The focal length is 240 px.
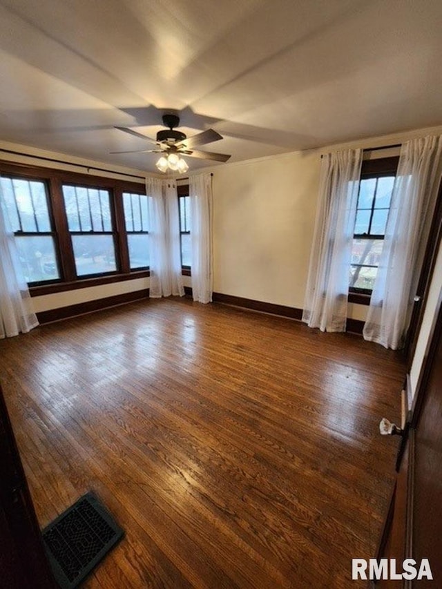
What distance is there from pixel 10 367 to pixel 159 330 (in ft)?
5.59

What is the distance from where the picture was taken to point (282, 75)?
174 cm

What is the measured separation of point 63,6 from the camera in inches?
48.1

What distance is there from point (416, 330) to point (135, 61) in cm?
324

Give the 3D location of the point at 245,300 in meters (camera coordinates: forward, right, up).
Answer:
(4.53, 0.46, -0.10)

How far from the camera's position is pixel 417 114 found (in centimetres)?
230

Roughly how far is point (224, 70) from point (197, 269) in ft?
11.0

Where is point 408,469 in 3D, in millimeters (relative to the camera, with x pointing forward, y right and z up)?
(704, 547, -511)

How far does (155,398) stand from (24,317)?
102 inches

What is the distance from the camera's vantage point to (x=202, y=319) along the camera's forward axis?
4.04 meters

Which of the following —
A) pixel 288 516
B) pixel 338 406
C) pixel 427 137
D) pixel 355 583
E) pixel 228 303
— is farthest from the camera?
pixel 228 303

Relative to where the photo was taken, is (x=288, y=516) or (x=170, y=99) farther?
(x=170, y=99)

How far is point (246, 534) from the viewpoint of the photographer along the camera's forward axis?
1.21 m

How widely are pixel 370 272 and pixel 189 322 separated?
2719 millimetres

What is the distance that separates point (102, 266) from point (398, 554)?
4.88m

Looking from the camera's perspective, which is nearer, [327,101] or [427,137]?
[327,101]

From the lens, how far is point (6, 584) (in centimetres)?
60

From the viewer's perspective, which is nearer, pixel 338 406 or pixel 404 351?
pixel 338 406

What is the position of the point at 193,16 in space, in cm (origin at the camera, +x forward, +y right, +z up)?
(127, -15, 146)

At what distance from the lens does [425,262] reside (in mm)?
2408

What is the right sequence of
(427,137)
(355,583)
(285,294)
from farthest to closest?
(285,294), (427,137), (355,583)

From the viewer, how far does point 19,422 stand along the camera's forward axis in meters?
1.86

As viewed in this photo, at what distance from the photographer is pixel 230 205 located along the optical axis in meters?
4.33
